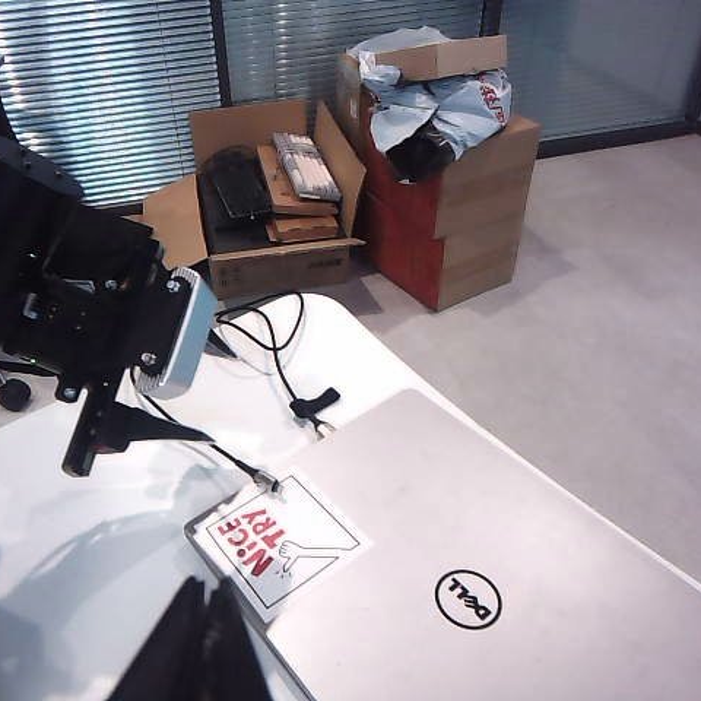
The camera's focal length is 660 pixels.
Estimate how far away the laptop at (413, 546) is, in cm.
43.6
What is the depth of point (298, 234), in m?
1.88
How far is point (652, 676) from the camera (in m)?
0.37
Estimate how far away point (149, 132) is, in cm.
217.3
